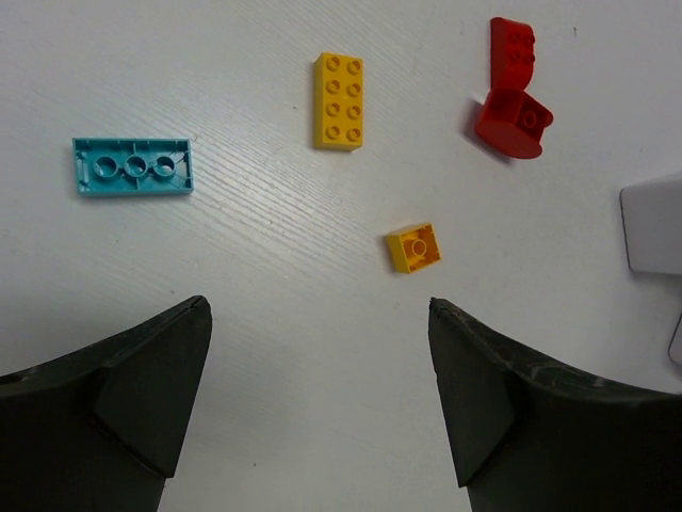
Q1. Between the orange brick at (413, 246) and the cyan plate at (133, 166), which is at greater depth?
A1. orange brick

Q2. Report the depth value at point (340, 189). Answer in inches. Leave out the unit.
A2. 12.6

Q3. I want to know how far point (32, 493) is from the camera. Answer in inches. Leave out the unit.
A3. 2.6

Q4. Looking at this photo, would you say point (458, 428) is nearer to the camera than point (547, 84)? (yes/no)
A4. yes

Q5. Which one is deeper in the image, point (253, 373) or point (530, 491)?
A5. point (253, 373)

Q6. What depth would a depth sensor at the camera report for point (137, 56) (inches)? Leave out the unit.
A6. 10.4

